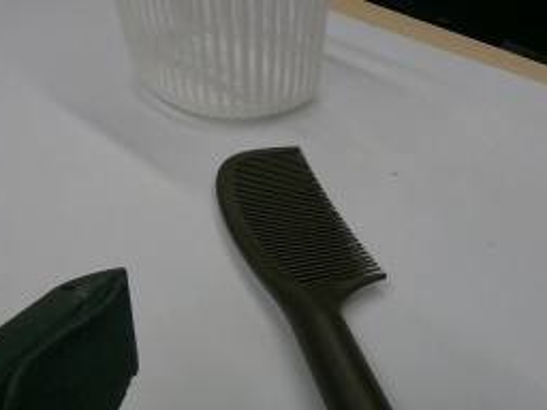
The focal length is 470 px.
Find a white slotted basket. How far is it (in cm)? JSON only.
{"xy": [227, 54], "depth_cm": 24.0}
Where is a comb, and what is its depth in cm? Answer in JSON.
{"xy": [313, 263], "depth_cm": 18.8}
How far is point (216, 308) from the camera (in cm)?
18.0
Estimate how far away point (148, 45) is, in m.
0.256
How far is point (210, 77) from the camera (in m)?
0.250
